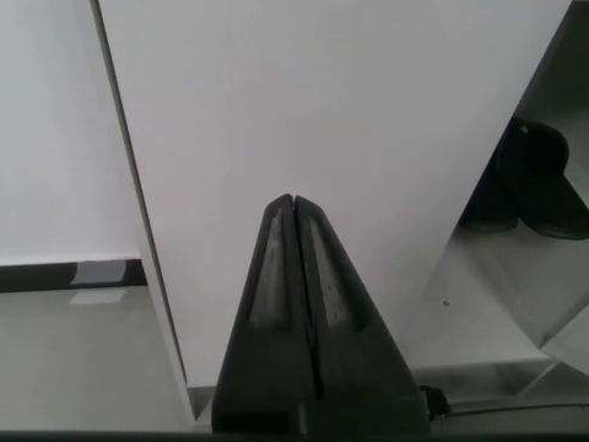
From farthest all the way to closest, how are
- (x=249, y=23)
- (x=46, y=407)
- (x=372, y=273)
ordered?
(x=46, y=407)
(x=372, y=273)
(x=249, y=23)

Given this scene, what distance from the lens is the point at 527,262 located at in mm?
558

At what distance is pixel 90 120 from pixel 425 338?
498 millimetres

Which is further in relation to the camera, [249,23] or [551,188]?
[551,188]

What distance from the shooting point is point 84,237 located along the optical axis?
23.07 inches

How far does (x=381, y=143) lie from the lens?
10.76 inches

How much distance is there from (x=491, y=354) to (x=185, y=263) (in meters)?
0.409

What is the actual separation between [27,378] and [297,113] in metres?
0.575

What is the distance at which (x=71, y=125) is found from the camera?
18.12 inches

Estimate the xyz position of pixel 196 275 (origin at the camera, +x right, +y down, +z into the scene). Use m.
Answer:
(-0.087, 0.049, 0.350)

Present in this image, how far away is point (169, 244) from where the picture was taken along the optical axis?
1.048 feet

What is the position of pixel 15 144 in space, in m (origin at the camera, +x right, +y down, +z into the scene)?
(-0.346, -0.095, 0.465)

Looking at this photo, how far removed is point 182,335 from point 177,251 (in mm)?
135

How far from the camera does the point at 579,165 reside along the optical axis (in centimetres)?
48.0

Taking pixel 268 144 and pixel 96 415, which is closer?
pixel 268 144

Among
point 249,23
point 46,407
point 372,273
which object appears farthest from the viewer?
point 46,407

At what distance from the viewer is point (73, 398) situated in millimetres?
538

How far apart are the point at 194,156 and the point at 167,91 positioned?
0.158 feet

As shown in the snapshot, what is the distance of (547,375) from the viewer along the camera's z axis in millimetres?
647

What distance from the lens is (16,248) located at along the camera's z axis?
58.1cm

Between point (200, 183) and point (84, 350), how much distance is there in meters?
0.457

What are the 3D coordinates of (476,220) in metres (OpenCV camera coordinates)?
(0.172, 0.000, 0.393)

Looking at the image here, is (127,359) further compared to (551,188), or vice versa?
(127,359)
